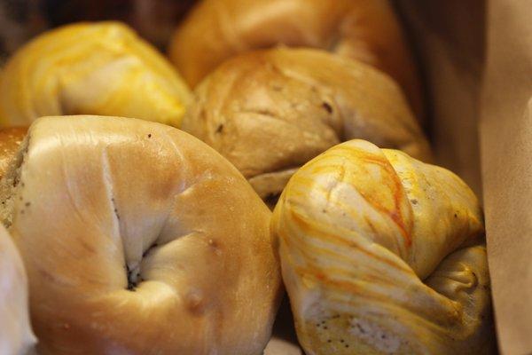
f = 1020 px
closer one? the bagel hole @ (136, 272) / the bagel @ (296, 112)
The bagel hole is closest.
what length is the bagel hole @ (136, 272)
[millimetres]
Somewhere around 19 millimetres.
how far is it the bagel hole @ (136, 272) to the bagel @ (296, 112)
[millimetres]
Approximately 116 millimetres.
